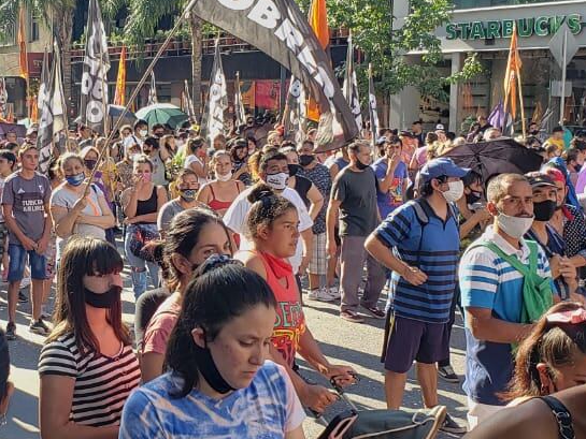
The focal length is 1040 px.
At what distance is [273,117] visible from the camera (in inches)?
1431

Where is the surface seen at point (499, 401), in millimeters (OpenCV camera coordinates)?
(992, 892, 5260)

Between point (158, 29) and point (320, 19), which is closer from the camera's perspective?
point (320, 19)

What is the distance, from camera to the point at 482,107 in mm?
34260

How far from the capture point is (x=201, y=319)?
2.68 meters

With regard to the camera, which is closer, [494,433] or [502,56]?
[494,433]

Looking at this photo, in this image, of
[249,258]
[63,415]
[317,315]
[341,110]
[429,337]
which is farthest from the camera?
[317,315]

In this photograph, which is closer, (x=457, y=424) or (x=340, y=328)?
(x=457, y=424)

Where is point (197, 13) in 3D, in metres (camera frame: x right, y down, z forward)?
(-0.79, -1.71, 8.55)

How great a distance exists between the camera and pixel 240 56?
1600 inches

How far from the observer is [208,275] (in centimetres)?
275

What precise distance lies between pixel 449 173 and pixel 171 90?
3807cm

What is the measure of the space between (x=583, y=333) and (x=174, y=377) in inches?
52.1

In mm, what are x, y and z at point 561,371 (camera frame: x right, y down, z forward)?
(813, 469, 3336)

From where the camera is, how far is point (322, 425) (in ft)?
22.1

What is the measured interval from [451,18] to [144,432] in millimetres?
31295

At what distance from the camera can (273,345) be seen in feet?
15.2

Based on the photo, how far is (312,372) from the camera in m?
8.54

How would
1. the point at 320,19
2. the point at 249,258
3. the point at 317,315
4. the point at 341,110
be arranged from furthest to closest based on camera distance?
1. the point at 320,19
2. the point at 317,315
3. the point at 341,110
4. the point at 249,258

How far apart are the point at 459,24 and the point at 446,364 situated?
26.9 m

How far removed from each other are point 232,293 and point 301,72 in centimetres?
623

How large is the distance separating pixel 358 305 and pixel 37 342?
3363 millimetres

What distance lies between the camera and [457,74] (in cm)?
3107
